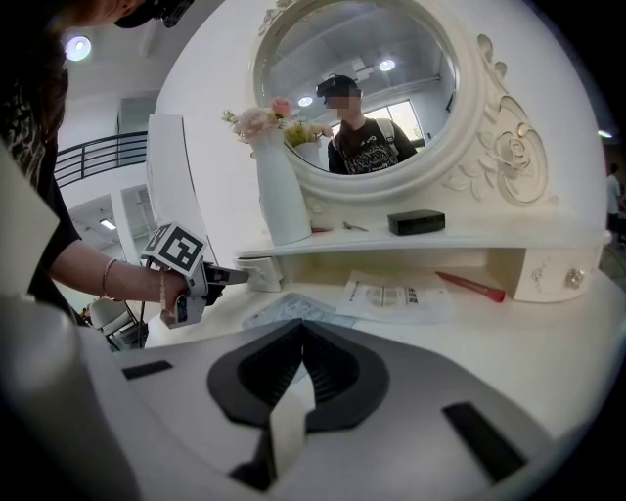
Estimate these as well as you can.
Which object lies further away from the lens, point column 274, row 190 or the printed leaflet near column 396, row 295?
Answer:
Point column 274, row 190 is farther.
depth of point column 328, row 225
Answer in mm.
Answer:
It's about 328 millimeters away.
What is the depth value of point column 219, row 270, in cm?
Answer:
24.2 centimeters, roughly.
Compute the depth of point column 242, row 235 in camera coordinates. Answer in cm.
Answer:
64.2 centimeters.
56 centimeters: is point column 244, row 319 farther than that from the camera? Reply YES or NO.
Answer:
NO
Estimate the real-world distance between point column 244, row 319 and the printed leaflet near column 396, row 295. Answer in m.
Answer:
I'd say 0.248 meters.
